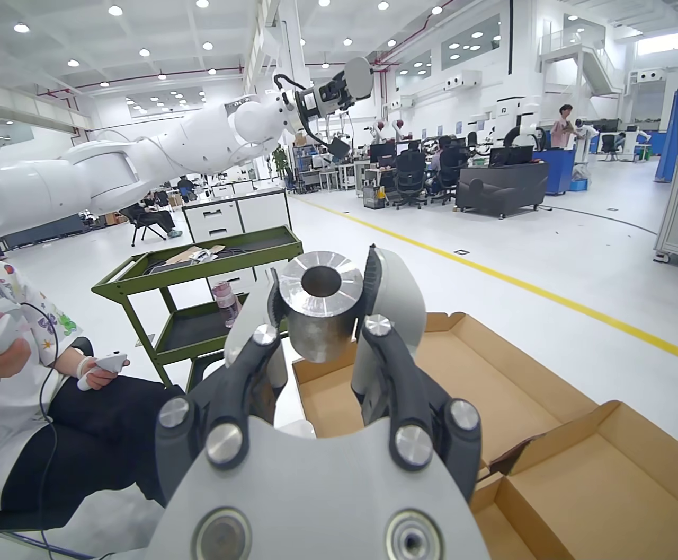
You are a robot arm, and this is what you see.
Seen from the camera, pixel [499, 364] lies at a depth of 0.51 m.
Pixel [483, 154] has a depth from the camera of 3.60 m.
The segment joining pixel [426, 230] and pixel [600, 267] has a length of 1.65 m.
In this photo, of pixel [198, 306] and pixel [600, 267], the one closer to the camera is pixel [198, 306].
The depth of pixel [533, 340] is 1.30 m.
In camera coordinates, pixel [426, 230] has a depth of 3.09 m.
